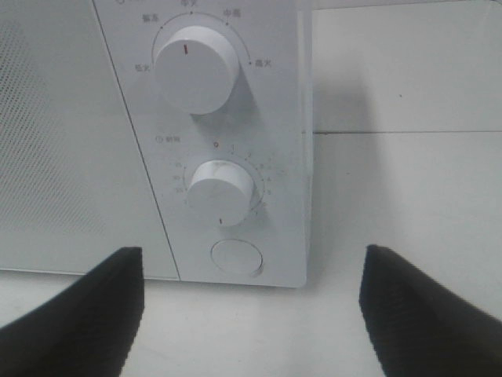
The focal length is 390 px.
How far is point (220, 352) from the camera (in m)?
0.268
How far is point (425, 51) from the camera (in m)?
0.708
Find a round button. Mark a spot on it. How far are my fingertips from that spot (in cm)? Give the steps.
Where the fingertips would meet: pixel (251, 275), depth ≈ 12.0 cm
Round button: pixel (236, 257), depth ≈ 27.4 cm
Ahead = object depth - fingertip depth = 27.4 - 12.0 = 15.4 cm
Right of the fingertips ≈ -1.0 cm
Down from the fingertips ≈ 2.8 cm
Straight-line distance = √(ahead² + right² + down²) = √(15.4² + (-1.0)² + 2.8²) = 15.7 cm
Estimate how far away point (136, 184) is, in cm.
24.9
